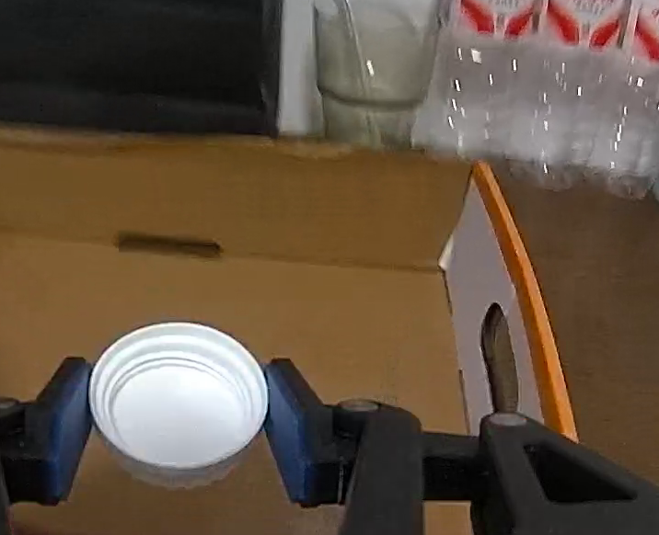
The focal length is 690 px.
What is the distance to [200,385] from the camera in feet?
0.403

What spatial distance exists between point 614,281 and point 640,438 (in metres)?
0.127

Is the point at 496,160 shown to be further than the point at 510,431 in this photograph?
Yes

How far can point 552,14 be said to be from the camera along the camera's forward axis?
40.9 cm

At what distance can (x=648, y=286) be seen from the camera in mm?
399

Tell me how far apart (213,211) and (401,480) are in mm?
291

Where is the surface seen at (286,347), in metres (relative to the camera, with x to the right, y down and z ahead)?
(-0.020, 0.038, 0.325)

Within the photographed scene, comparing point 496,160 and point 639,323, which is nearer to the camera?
point 639,323

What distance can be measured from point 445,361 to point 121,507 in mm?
164

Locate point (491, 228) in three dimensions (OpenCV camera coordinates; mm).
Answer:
(76, -17, 313)

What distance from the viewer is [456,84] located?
447 millimetres

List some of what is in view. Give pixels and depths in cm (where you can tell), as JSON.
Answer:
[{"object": "spoon", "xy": [343, 1], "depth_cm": 45.9}, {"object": "white round plastic lid", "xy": [176, 402]}]

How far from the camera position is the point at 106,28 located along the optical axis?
1.223 feet

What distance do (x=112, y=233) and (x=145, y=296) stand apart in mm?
52

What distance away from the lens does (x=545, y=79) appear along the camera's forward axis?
17.33 inches

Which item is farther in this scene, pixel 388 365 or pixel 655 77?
pixel 655 77

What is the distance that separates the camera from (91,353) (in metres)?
0.305

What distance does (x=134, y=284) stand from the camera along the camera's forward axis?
0.348m
